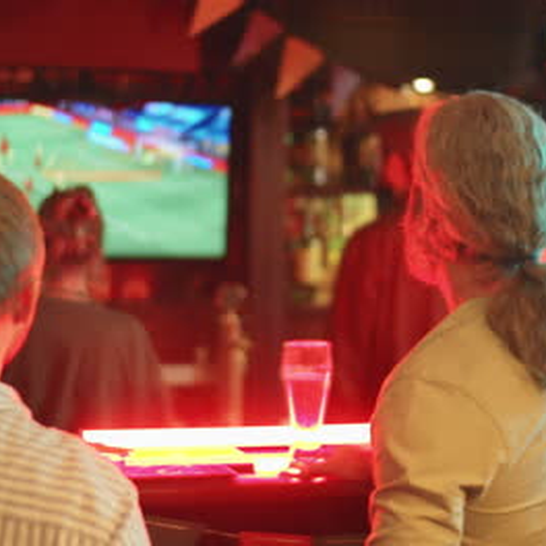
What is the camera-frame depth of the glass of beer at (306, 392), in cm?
203.3
